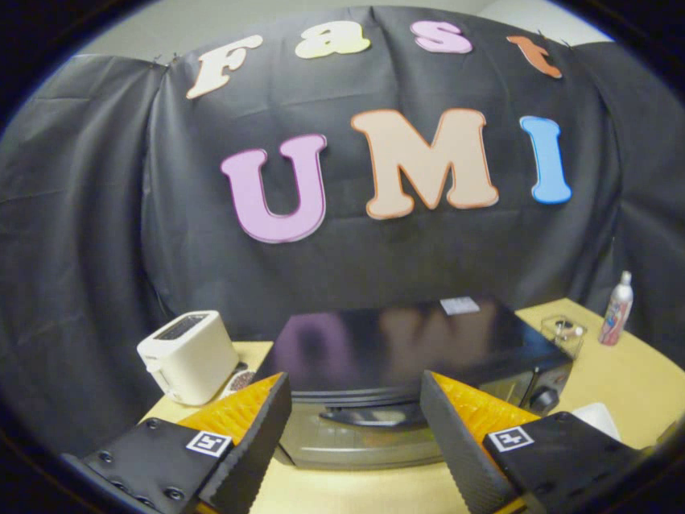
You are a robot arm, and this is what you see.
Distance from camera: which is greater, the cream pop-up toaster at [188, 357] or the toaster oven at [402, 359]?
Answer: The cream pop-up toaster.
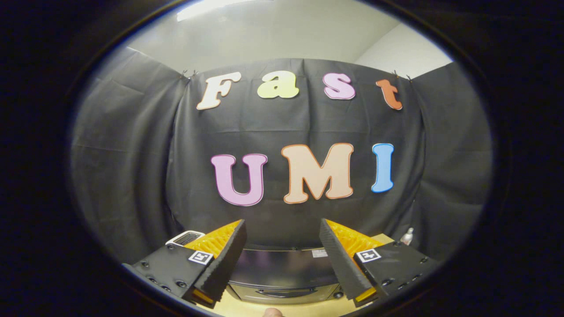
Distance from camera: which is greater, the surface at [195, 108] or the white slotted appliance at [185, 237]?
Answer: The surface at [195, 108].
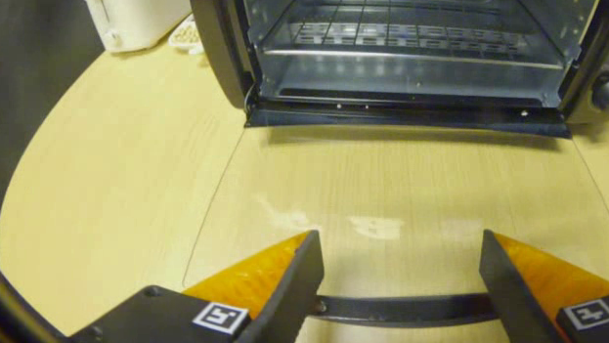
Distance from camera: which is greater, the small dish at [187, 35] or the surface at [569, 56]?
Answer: The small dish at [187, 35].
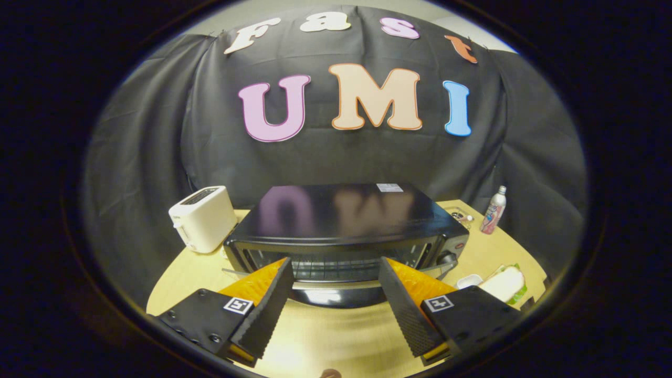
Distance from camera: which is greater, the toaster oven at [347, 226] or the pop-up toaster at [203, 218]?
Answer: The pop-up toaster.
